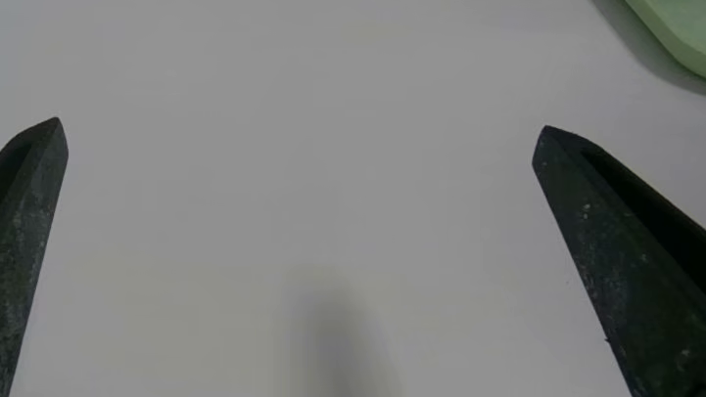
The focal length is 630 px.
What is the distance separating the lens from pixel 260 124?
25.6 centimetres

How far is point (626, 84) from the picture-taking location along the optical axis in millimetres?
276

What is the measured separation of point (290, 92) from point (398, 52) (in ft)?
0.180

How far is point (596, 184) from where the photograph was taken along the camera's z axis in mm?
112

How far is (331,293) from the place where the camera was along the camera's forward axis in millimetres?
205

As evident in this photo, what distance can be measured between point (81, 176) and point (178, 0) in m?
0.128

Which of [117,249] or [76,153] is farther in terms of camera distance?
[76,153]

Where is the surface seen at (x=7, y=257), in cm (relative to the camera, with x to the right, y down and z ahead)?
(-5.0, 0.9, 8.6)

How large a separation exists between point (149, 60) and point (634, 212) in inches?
9.28

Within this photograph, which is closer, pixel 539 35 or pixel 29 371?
pixel 29 371

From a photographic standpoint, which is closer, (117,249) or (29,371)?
(29,371)

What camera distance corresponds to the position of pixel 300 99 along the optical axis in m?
0.267

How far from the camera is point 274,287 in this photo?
0.205 m

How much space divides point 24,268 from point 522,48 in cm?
24.6

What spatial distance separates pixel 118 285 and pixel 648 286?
0.160 m

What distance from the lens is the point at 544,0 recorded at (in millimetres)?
317

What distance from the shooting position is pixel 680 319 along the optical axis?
0.091m

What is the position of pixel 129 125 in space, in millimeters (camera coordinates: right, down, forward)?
(-94, -31, 255)

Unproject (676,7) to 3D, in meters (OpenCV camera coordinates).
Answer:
(0.145, -0.088, 0.308)

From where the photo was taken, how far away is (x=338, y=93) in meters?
0.270

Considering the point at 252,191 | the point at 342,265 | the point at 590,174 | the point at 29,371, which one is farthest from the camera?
the point at 252,191

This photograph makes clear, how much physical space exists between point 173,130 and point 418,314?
124 millimetres

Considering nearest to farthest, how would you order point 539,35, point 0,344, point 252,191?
point 0,344 → point 252,191 → point 539,35
